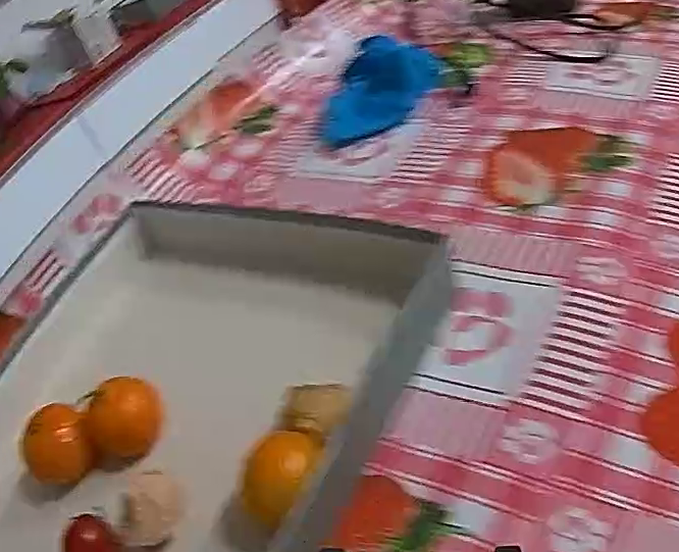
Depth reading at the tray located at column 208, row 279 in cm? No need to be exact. 34 cm.
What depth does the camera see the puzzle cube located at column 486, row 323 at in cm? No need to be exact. No puzzle cube in this image.
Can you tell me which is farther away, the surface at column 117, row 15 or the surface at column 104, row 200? The surface at column 117, row 15.
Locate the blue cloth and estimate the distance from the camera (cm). column 380, row 83, 43 cm
